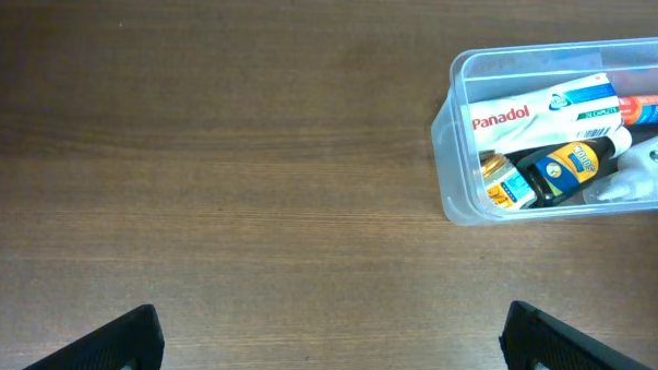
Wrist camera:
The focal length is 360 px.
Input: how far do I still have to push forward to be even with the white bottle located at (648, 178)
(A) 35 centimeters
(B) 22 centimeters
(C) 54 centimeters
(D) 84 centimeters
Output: B
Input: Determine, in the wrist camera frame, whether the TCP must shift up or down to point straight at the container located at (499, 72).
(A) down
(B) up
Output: B
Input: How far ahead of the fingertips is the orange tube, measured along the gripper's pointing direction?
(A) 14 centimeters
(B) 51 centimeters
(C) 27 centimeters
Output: C
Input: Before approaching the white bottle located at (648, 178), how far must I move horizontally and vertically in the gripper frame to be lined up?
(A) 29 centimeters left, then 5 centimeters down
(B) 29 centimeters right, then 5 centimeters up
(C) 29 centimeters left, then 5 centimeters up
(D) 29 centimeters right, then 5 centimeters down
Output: D
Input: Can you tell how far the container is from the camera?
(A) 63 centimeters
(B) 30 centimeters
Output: B
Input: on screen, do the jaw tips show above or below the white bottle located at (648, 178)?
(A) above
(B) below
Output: B
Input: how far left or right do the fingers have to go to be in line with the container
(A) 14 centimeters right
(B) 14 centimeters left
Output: A
